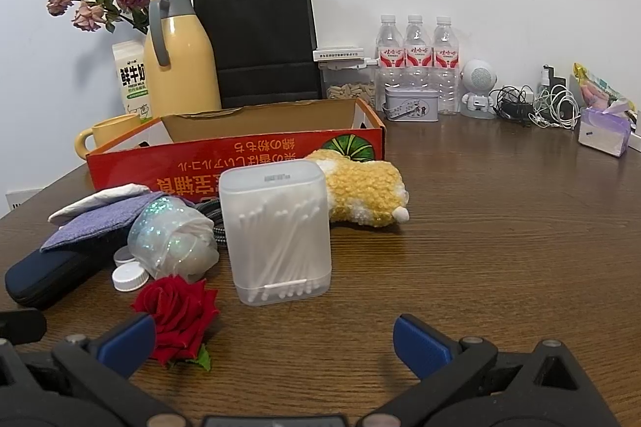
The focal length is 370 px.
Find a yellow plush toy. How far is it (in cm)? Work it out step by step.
Location: (364, 190)
Endpoints: (352, 221), (360, 161)
Span in the image = sqrt((360 - 352)**2 + (221 - 161)**2) = 61 px
Actual span ~ 5.2 cm
Depth = focal length * actual span / span in the image = 370 * 5.2 / 61 = 31.5 cm
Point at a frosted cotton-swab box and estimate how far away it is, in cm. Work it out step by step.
Location: (277, 233)
Endpoints: (268, 163), (290, 300)
Span in the image = sqrt((290 - 268)**2 + (300 - 163)**2) = 139 px
Actual span ~ 8.9 cm
Depth = focal length * actual span / span in the image = 370 * 8.9 / 139 = 23.7 cm
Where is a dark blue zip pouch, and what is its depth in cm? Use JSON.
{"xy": [48, 274], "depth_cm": 25.1}
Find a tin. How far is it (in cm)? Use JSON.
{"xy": [411, 103], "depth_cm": 66.1}
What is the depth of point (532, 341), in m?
0.172
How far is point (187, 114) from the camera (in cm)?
56.9
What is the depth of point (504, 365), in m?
0.077
